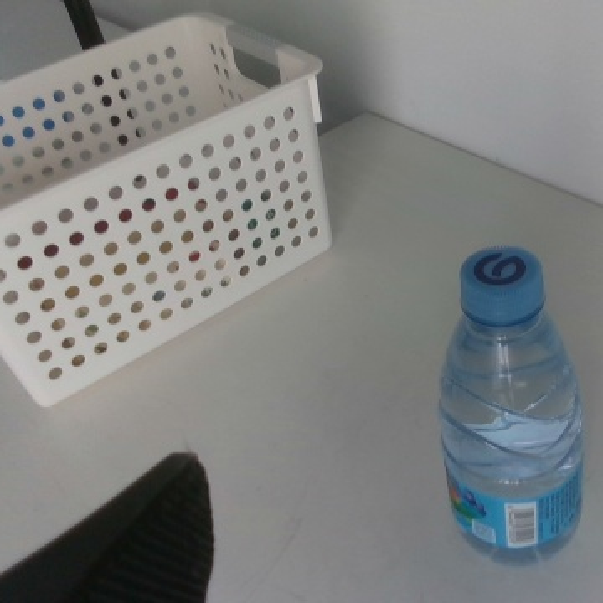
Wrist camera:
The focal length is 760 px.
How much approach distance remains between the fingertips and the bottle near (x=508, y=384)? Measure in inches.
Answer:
5.9 in
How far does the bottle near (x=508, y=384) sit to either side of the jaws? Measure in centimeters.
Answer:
Right: 3.2 cm
